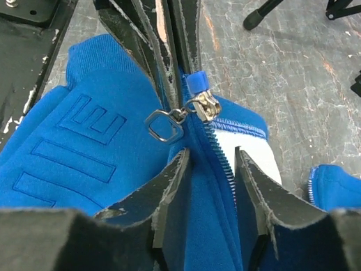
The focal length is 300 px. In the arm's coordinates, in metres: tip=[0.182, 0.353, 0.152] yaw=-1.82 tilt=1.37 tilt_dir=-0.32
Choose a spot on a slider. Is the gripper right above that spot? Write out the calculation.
Slider: pixel (203, 105)
Where the gripper would land: (158, 208)
Offset right in the picture ≈ -0.016 m (as if seen from straight overhead; perspective puts the point's pixel right of the landing spot)
Offset up in the picture ≈ 0.008 m
Picture right, in the arm's axes = (cos(yaw), sin(yaw)) = (cos(-1.82), sin(-1.82)) = (-0.247, -0.969)
Picture up, in the arm's axes = (-sin(yaw), cos(yaw)) = (0.969, -0.247)
Move = offset right * picture right + offset up * picture up = -0.016 * (-0.247, -0.969) + 0.008 * (0.969, -0.247) = (0.012, 0.014) m
New position = tip + move = (0.182, 0.353) + (0.012, 0.014) = (0.194, 0.367) m
Distance to move = sqrt(0.012^2 + 0.014^2) = 0.018 m
Lined up (within 0.02 m)? 0.018 < 0.02, so yes
